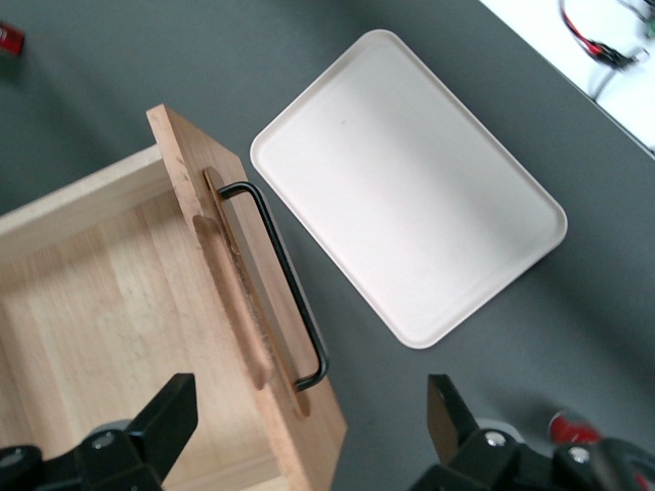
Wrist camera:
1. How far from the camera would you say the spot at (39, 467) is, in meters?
Its depth is about 0.097 meters.
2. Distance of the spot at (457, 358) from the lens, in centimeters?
It's roughly 53.1 centimeters from the lens.
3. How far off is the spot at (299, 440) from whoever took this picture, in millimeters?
272 millimeters or so.
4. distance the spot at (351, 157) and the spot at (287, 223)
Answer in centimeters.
Approximately 13.3 centimeters.
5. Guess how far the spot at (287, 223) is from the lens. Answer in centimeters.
57.6 centimeters or so.
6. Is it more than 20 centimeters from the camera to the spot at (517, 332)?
Yes.
